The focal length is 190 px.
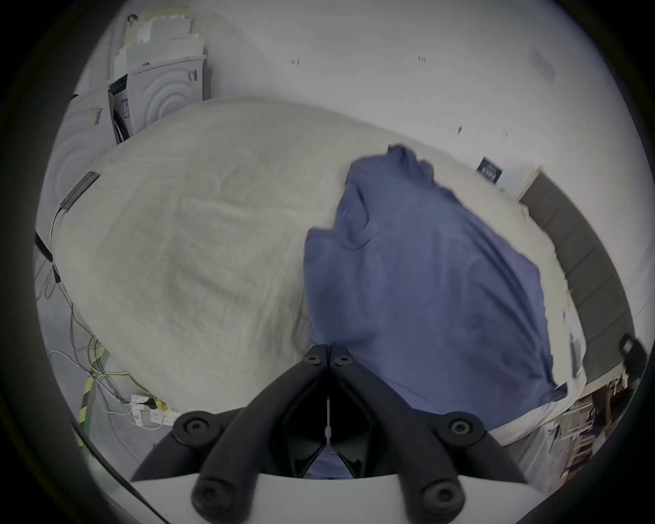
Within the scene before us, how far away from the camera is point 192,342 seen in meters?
0.145

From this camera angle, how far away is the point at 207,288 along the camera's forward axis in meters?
0.178

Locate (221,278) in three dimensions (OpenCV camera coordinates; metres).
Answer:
(-0.115, 0.017, 0.188)

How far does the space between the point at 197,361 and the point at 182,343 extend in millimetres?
24

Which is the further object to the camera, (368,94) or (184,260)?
(368,94)

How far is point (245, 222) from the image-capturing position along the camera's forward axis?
237 mm

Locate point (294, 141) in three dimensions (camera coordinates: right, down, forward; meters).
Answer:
(-0.083, -0.298, 0.412)

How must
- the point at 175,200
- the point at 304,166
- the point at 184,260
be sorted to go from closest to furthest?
the point at 184,260 < the point at 175,200 < the point at 304,166

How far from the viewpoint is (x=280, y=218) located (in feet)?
0.830

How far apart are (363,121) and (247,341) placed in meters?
1.042

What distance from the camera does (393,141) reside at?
62.3 cm

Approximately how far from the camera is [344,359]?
3.53 inches

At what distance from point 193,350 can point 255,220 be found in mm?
174

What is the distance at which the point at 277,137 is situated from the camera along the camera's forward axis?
0.415m

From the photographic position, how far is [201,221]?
223 mm

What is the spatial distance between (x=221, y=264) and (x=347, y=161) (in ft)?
1.130

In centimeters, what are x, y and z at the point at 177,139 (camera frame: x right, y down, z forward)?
(-42.9, -35.3, 36.5)

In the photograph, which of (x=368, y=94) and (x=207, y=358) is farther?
(x=368, y=94)

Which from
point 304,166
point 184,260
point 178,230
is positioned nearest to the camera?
point 184,260

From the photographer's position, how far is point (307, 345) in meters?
0.171

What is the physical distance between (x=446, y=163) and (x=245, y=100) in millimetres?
1054

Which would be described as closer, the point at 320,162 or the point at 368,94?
the point at 320,162
